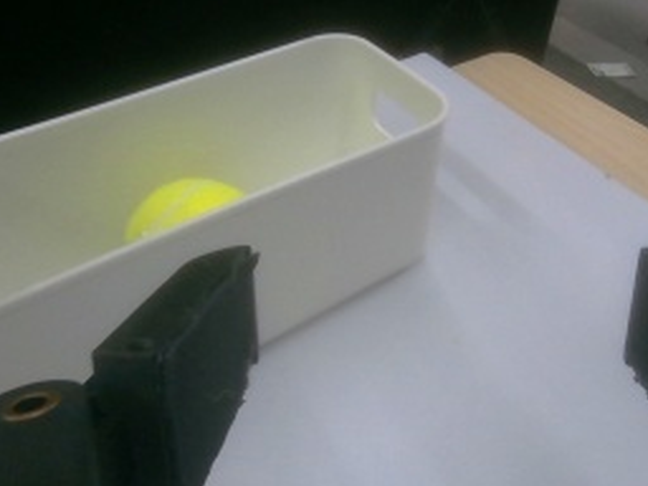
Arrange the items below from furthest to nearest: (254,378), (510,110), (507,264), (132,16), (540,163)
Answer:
(132,16) → (510,110) → (540,163) → (507,264) → (254,378)

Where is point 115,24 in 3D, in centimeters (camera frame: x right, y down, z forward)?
(-39.1, -41.7, 110.1)

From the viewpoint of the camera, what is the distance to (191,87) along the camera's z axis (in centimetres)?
26.8

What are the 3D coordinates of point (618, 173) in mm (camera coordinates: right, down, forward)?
(211, -50, 370)

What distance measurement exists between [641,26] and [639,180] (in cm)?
191.5

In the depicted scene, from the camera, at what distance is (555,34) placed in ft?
6.116

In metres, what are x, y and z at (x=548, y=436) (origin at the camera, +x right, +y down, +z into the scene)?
(0.096, 0.084, 0.226)

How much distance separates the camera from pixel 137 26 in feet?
3.685

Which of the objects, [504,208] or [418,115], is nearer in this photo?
[418,115]

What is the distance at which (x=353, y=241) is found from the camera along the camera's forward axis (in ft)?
0.832

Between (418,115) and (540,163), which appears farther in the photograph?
(540,163)

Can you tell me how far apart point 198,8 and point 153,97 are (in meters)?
0.994

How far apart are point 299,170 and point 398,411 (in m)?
0.155

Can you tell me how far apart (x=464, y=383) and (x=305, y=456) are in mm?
78

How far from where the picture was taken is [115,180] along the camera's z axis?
0.902 ft

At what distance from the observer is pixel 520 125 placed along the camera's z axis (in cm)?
38.2

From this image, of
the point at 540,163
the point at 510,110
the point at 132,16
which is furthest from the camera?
the point at 132,16

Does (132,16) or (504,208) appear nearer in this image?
(504,208)

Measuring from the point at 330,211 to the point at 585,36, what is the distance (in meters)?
1.994

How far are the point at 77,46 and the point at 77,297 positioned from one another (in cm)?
105.6

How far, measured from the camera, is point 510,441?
0.227m

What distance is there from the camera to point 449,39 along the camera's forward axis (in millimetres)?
1428

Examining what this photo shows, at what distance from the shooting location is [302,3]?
123.9 centimetres
